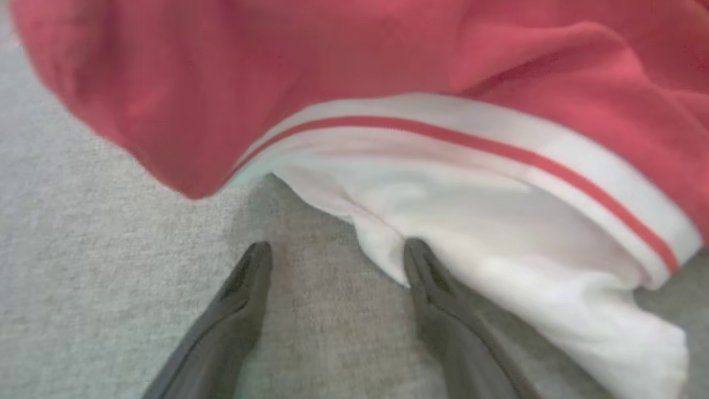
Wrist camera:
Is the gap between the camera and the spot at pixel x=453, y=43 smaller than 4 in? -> Yes.
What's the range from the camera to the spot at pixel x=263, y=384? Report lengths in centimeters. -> 7.8 cm.
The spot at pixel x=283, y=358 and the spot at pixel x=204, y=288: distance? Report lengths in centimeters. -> 3.1 cm.
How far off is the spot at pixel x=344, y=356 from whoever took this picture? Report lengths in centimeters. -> 8.2 cm.
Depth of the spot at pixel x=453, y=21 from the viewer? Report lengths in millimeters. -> 73 mm.
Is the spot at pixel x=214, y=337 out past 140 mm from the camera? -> No.
